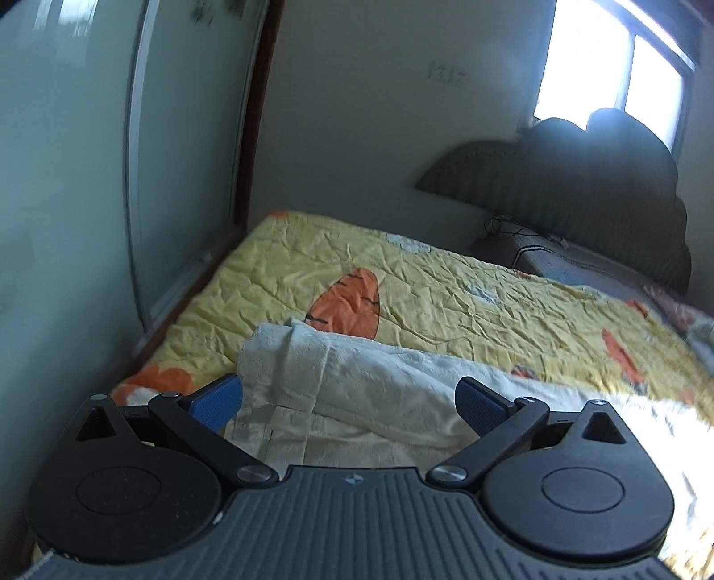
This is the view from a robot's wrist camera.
The camera sees the spot at column 204, row 203 at a depth of 1092 mm.
From where the picture was taken, the yellow carrot-print quilt seen at column 446, row 295 is about 602 mm away.
The depth of the spot at column 298, row 239 is 637 mm.
